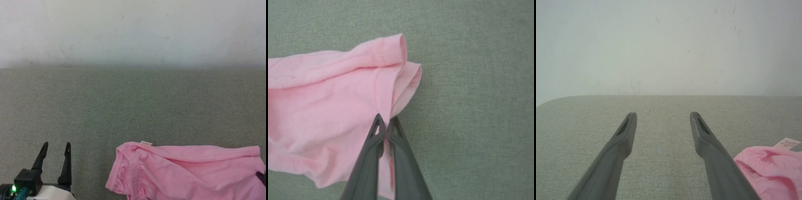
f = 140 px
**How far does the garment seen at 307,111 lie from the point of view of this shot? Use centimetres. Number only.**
14.4

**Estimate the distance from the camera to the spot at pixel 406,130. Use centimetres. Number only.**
14.6

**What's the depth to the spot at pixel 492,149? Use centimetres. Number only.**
13.7

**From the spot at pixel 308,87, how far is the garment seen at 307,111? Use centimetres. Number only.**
2.7

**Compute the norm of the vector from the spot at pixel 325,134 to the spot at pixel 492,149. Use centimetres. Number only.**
16.7

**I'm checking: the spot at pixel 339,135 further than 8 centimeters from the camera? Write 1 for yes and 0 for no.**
1

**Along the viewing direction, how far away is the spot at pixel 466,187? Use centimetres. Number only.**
13.1

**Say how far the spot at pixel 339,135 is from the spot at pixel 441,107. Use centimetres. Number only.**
10.9

